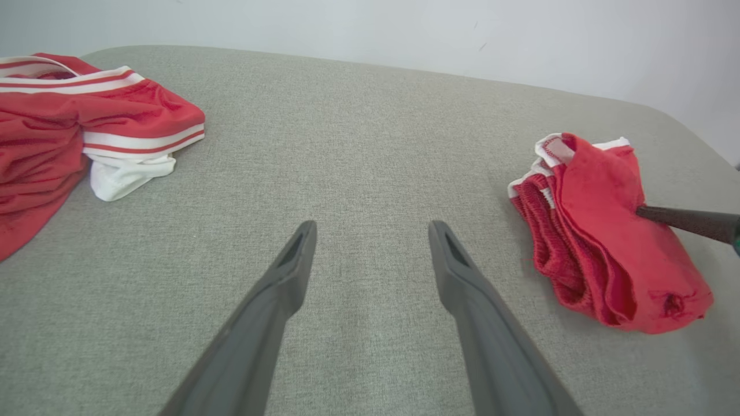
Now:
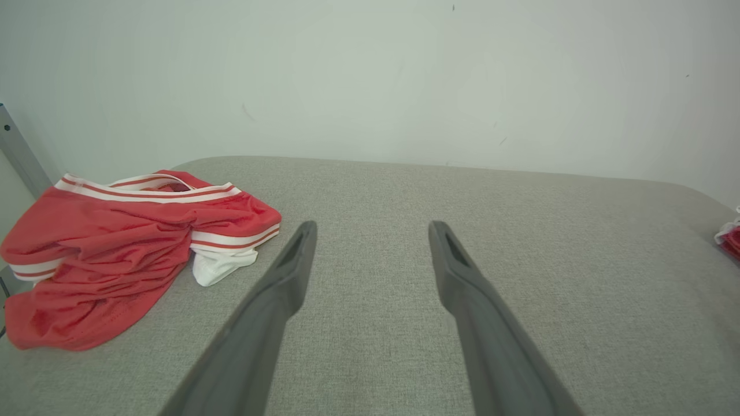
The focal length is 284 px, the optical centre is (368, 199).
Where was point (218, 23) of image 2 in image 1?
out of view
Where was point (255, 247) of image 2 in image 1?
[171, 153]
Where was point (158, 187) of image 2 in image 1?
[36, 76]
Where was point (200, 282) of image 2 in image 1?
[100, 195]
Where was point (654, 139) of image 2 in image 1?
[637, 57]
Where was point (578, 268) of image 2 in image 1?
hidden
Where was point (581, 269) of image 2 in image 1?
hidden
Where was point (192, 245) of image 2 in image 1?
[85, 149]
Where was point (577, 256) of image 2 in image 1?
hidden
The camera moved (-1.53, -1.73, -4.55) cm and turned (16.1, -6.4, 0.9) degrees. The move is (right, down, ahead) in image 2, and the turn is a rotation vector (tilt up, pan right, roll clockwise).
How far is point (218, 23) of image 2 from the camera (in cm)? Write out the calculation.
In image 1: out of view, so can't triangulate
Depth by eye ≈ 49.7 cm
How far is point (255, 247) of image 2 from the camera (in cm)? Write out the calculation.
In image 1: (171, 153)
Lens distortion: small
With the camera's turn undone = (171, 153) rotated by (-16.1, 6.4, -0.9) degrees = (215, 236)
Shift in x = 215 − 255 = -40 px
Pixels from centre = 215 − 368 = -153 px
Depth = (focal length × move right − pixels from centre × move ahead) / shift = (284 × (-1.53) − (-153) × (-4.55)) / (-40) = (-434.52 − 696.15) / (-40) = -1130.67 / (-40) = 28.3 cm
